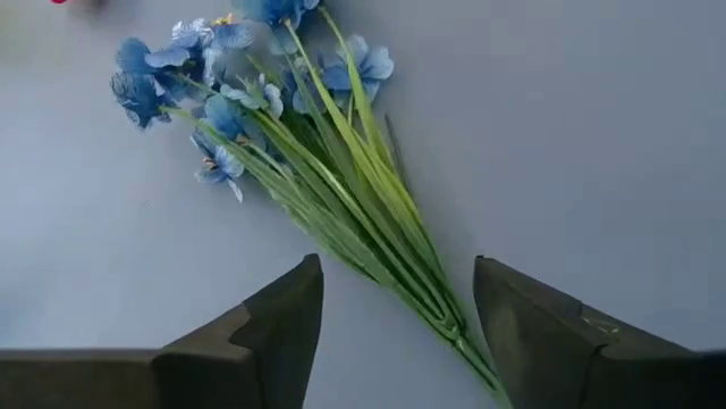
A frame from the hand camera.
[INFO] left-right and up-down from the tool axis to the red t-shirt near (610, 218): No red t-shirt in this image
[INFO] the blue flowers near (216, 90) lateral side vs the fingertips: Left
